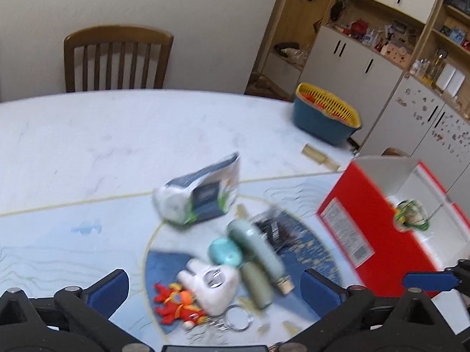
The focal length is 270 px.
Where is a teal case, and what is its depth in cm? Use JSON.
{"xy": [225, 252], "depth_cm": 28.3}
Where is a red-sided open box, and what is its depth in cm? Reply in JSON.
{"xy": [371, 220], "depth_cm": 30.2}
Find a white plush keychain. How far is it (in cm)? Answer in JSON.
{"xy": [214, 287], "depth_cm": 24.6}
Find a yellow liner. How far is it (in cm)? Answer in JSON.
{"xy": [327, 116], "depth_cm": 50.4}
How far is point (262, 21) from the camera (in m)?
1.120
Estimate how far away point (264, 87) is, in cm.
282.3
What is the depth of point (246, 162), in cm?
43.8
